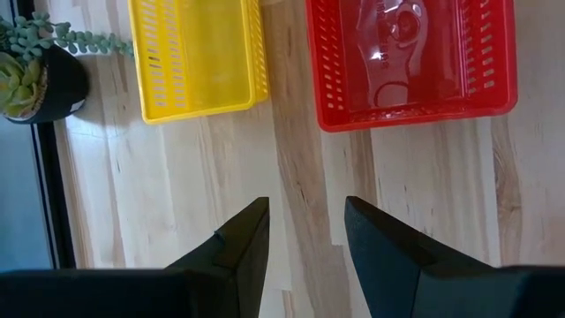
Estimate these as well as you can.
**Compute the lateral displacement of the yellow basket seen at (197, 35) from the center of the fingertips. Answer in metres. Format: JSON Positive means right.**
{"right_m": -0.102}

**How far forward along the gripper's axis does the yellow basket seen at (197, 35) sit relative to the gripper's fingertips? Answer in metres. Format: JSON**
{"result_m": 0.226}

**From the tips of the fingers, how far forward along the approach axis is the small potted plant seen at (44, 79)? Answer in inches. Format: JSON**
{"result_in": 8.4}

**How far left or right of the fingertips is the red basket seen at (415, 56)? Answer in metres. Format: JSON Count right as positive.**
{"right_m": 0.094}

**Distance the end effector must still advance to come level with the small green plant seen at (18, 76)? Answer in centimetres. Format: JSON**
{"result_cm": 20.3}

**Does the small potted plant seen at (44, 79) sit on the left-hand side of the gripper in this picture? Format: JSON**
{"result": true}

